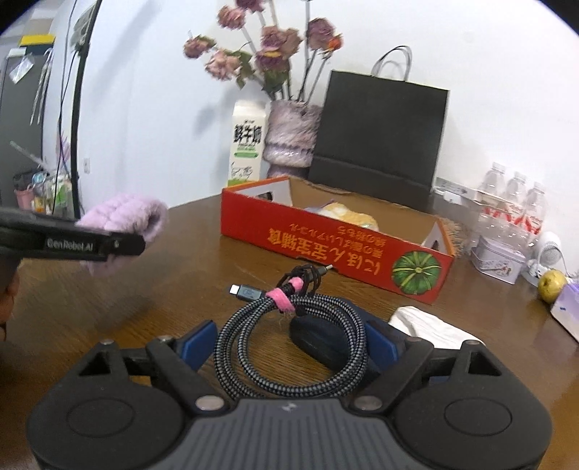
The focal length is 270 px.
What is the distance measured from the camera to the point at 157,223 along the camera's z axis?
23.5 cm

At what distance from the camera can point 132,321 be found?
0.21 metres

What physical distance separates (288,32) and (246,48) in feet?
1.04

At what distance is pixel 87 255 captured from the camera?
0.13m

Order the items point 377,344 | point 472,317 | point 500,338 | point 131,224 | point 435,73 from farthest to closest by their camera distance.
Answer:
point 435,73 > point 472,317 > point 500,338 > point 131,224 > point 377,344

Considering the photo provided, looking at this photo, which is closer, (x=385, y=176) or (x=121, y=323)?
(x=121, y=323)

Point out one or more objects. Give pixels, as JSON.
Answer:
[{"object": "coiled braided cable", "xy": [290, 347]}]

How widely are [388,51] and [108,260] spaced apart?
0.69m

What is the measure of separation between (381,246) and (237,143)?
0.40m

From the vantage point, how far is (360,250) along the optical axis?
319 mm

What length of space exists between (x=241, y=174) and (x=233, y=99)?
310 mm

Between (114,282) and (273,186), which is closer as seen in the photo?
(114,282)

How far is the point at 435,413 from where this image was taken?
0.154 ft

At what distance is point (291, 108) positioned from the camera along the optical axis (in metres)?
0.50

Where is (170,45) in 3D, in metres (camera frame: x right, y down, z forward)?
(-0.443, -0.795, 0.679)

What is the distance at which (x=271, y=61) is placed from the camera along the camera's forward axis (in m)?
0.41

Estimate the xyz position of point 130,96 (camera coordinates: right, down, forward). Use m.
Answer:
(-0.689, -0.704, 0.837)

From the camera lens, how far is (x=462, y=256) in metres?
0.49
